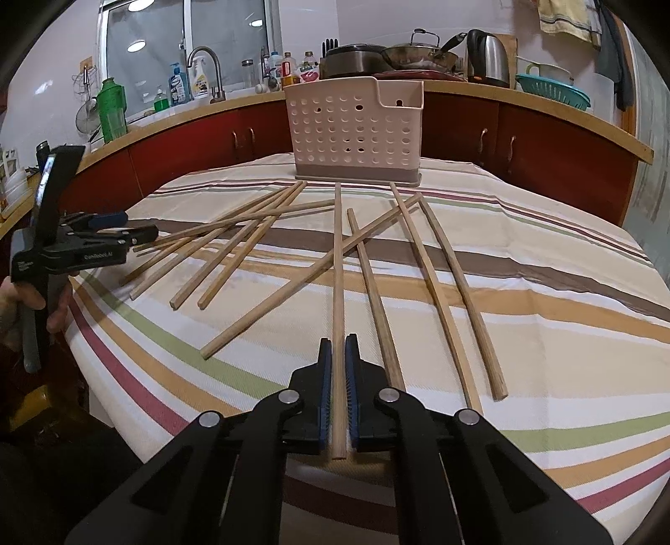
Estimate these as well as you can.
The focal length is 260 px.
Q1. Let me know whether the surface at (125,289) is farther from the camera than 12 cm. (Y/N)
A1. Y

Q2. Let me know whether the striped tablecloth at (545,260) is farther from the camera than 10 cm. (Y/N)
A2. Y

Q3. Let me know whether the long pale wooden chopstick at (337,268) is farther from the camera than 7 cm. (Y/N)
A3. Y

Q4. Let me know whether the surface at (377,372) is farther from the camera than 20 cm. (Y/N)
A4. N

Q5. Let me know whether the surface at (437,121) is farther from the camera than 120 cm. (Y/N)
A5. N

